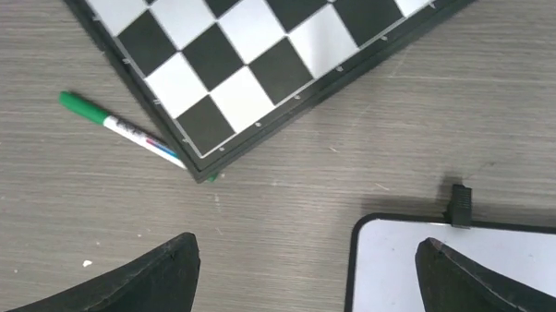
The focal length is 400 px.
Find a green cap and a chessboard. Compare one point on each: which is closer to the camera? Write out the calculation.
Green cap: at (70, 100), depth ≈ 32.1 cm
Chessboard: at (234, 44), depth ≈ 27.8 cm
Comparison: 27.8 < 32.1
Closer to the camera: chessboard
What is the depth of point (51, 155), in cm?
34.9
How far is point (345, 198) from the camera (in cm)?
32.5
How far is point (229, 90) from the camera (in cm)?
28.9
